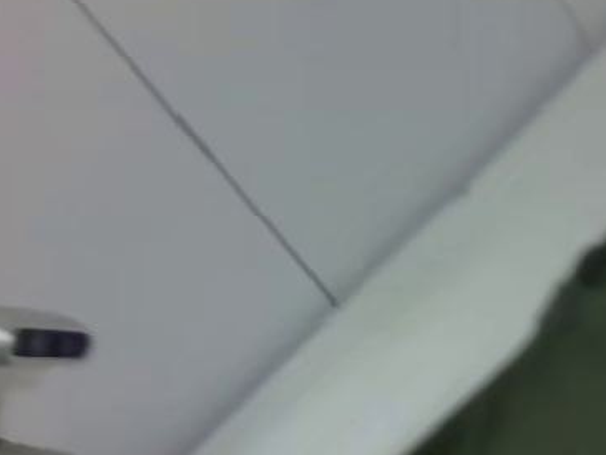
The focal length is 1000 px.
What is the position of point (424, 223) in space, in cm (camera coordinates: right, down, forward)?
(12.2, -0.4, 100.6)

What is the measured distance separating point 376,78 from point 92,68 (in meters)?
0.267

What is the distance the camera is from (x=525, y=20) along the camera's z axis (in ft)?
3.411

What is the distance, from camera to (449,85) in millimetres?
1013

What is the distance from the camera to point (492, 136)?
103.1cm

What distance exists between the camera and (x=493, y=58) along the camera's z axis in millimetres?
1029

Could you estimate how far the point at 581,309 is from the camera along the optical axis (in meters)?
0.554

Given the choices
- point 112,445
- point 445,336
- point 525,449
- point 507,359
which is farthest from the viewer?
point 112,445

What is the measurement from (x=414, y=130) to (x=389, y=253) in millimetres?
124

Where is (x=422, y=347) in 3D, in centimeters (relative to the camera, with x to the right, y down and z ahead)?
(8.6, 8.7, 72.0)

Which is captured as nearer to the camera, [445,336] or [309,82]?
[445,336]

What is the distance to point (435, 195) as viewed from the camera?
1009mm

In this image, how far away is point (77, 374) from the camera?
2.931 ft

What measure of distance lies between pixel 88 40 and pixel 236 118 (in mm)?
143

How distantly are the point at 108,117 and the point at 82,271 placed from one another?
0.447ft

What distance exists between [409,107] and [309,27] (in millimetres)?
125

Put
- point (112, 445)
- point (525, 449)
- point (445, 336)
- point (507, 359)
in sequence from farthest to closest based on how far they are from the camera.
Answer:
point (112, 445), point (445, 336), point (507, 359), point (525, 449)

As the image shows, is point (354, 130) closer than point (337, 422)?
No

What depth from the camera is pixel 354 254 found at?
98.3 cm

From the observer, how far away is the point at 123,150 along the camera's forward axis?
906 mm

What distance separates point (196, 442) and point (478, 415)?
43.5cm

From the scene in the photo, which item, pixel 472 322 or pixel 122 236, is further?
pixel 122 236

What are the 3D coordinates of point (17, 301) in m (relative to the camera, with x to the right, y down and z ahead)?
(-0.241, 0.064, 0.875)
